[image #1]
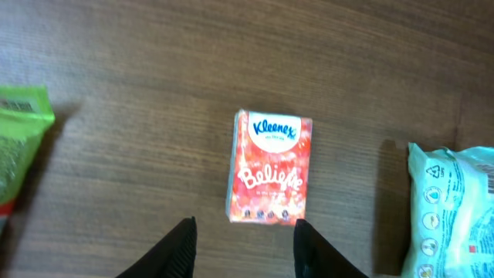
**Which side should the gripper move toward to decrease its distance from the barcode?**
Right

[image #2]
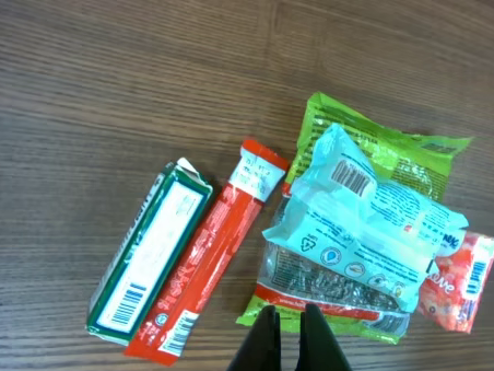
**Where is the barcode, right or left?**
Right

